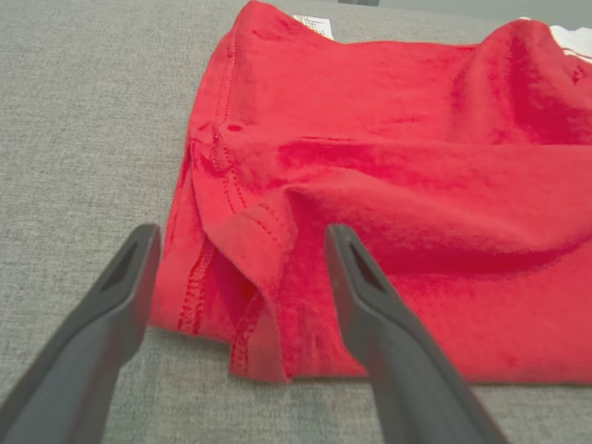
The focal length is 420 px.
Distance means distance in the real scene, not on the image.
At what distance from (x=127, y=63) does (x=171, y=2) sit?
3.62 inches

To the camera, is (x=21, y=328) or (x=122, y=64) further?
(x=122, y=64)

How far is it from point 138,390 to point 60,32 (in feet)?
0.72

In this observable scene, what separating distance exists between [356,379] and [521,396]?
0.05 m

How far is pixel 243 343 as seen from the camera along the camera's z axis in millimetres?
121

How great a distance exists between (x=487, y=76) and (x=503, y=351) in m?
0.15

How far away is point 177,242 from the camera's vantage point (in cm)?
14.0

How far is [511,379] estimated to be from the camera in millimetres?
141

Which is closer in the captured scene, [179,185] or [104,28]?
[179,185]

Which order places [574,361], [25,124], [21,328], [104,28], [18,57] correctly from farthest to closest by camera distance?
[104,28], [18,57], [25,124], [574,361], [21,328]

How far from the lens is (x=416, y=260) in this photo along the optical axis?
15.0 centimetres

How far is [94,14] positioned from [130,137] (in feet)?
0.44

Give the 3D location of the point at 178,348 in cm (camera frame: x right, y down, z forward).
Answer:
(-3.6, 3.9, 12.4)

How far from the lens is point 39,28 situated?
226mm

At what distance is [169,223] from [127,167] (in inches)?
1.47

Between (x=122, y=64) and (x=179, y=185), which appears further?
(x=122, y=64)

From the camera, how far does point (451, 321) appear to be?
0.476ft

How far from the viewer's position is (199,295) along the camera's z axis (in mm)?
126

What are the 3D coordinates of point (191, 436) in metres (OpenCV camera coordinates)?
(-0.028, 0.059, 0.110)

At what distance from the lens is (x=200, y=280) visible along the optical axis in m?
0.13

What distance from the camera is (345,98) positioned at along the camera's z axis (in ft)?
0.71

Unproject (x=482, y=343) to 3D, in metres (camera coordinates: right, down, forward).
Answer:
(0.059, 0.039, 0.142)

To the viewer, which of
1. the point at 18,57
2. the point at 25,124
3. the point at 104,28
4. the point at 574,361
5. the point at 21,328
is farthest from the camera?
the point at 104,28
